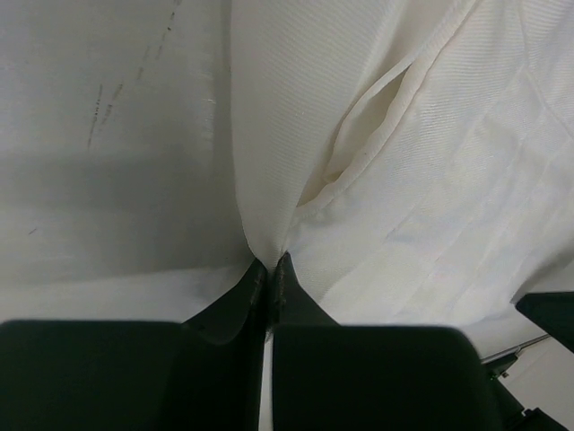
Operator: Range to pixel (381, 127)?
Robot: Seen from the camera, pixel (381, 127) lies at a depth of 5.4 inches.
Operator: Say the depth of pixel (393, 217).
Robot: The camera is separated from pixel (393, 217) by 6.8 inches.
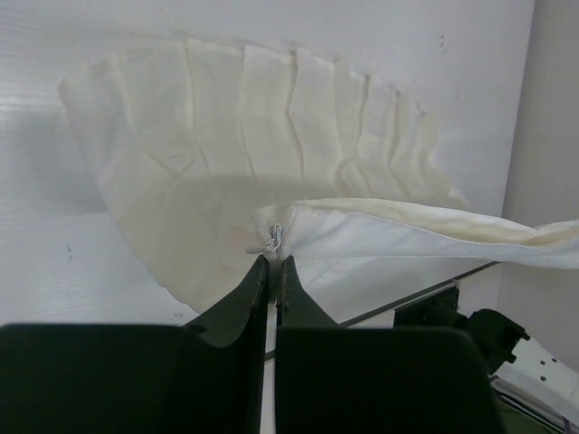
Operator: Range to pixel (43, 361)?
Robot: Seen from the camera, pixel (43, 361) lies at a depth of 1.3 inches.
Operator: Say the depth of pixel (62, 157).
Robot: The camera is separated from pixel (62, 157) by 10.7 inches.
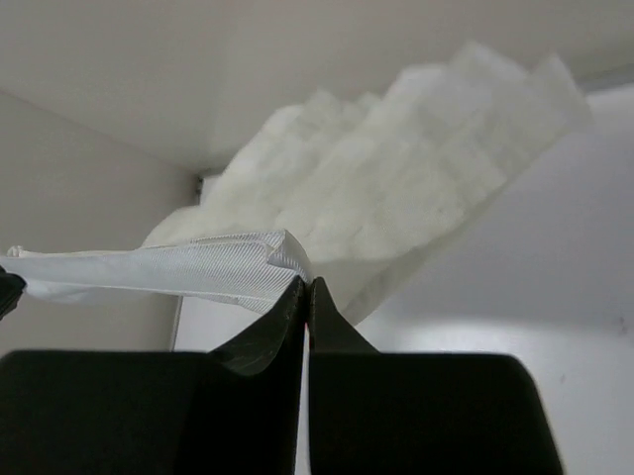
Operator: Range to pixel (228, 307)?
Robot: Seen from the camera, pixel (228, 307) lies at a depth of 30.6 inches.
Operator: Say the depth of pixel (217, 41).
Robot: The camera is separated from pixel (217, 41) by 20.2 inches.
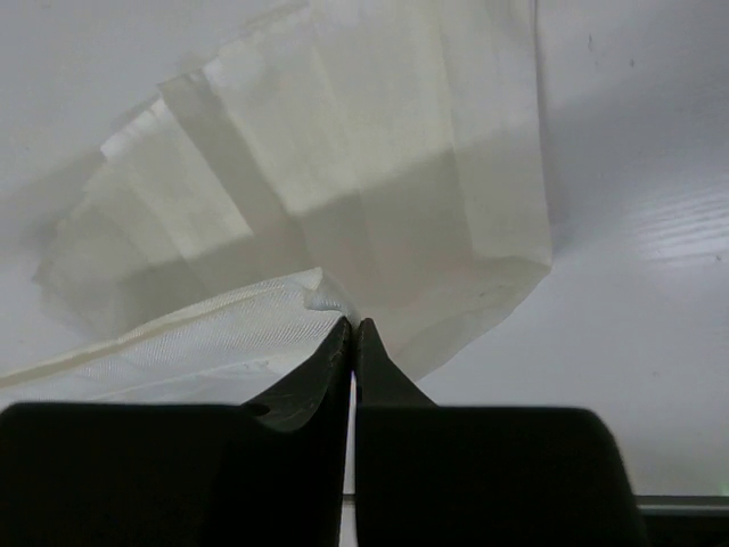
Operator: Range to pixel (662, 17)?
Robot: Seen from the camera, pixel (662, 17) lies at a depth of 8.5 inches.
Operator: Say the depth of pixel (138, 122).
Robot: The camera is separated from pixel (138, 122) by 12.8 inches.
